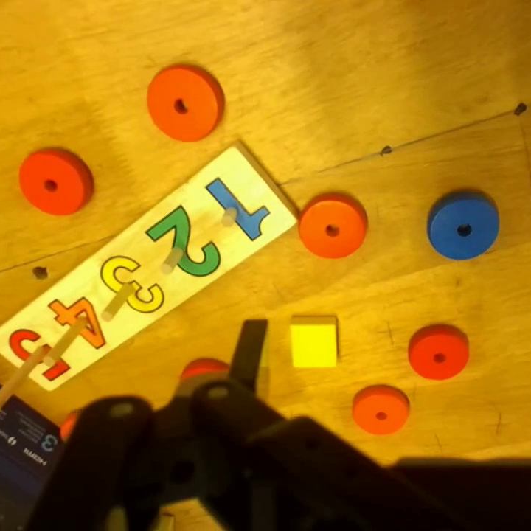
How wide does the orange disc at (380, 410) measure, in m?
Something like 0.038 m.

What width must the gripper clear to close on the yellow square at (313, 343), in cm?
Approximately 2.9 cm.

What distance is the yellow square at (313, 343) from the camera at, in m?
0.333 m.

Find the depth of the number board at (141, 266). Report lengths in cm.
I'd say 31.3 cm.

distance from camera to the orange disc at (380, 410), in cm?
Estimated at 35.7 cm.

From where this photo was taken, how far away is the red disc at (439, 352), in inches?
Somewhere near 13.0 in.

